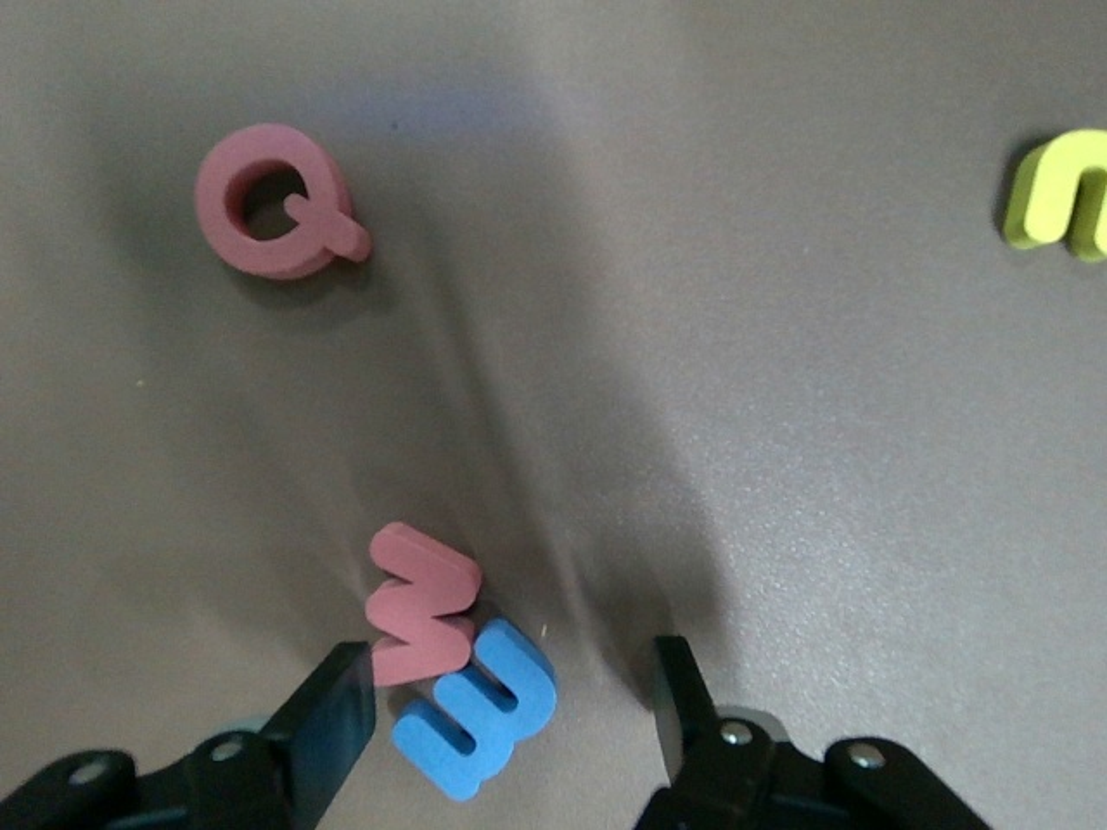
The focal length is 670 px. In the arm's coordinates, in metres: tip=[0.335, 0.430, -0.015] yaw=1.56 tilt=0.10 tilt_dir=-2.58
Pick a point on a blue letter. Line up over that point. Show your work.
Blue letter: at (476, 709)
Where the gripper would land: (513, 661)
Gap right in the image ≈ -0.007 m
Gap up in the image ≈ -0.004 m
Image right, in the arm's axes = (cos(yaw), sin(yaw)) = (cos(1.56), sin(1.56)) = (0.011, 1.000)
Image up, in the arm's axes = (-sin(yaw), cos(yaw)) = (-1.000, 0.011)
Move = gap right · image right + gap up · image up = -0.007 · (0.011, 1.000) + (-0.004) · (-1.000, 0.011) = (0.004, -0.007) m
Target = tip + move = (0.335, 0.430) + (0.004, -0.007) = (0.339, 0.423) m
Distance to move = √(0.004² + (-0.007)²) = 0.008 m
Lined up before moving (within 0.02 m)? 0.008 < 0.02, so yes
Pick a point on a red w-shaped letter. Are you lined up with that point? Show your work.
Red w-shaped letter: at (419, 604)
Where the gripper would land: (513, 661)
Gap right in the image ≈ -0.019 m
Gap up in the image ≈ 0.020 m
Image right, in the arm's axes = (cos(yaw), sin(yaw)) = (cos(1.56), sin(1.56)) = (0.011, 1.000)
Image up, in the arm's axes = (-sin(yaw), cos(yaw)) = (-1.000, 0.011)
Move = gap right · image right + gap up · image up = -0.019 · (0.011, 1.000) + 0.020 · (-1.000, 0.011) = (-0.020, -0.019) m
Target = tip + move = (0.335, 0.430) + (-0.020, -0.019) = (0.315, 0.411) m
Distance to move = √((-0.020)² + (-0.019)²) = 0.028 m
Lined up (within 0.02 m)? 0.028 ≥ 0.02, so no
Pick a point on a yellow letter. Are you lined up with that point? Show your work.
Yellow letter: at (1066, 192)
Where the gripper would land: (513, 661)
Gap right in the image ≈ 0.120 m
Gap up in the image ≈ 0.105 m
Image right, in the arm's axes = (cos(yaw), sin(yaw)) = (cos(1.56), sin(1.56)) = (0.011, 1.000)
Image up, in the arm's axes = (-sin(yaw), cos(yaw)) = (-1.000, 0.011)
Move = gap right · image right + gap up · image up = 0.120 · (0.011, 1.000) + 0.105 · (-1.000, 0.011) = (-0.104, 0.121) m
Target = tip + move = (0.335, 0.430) + (-0.104, 0.121) = (0.231, 0.551) m
Distance to move = √((-0.104)² + 0.121²) = 0.160 m
Lined up (within 0.02 m)? 0.160 ≥ 0.02, so no
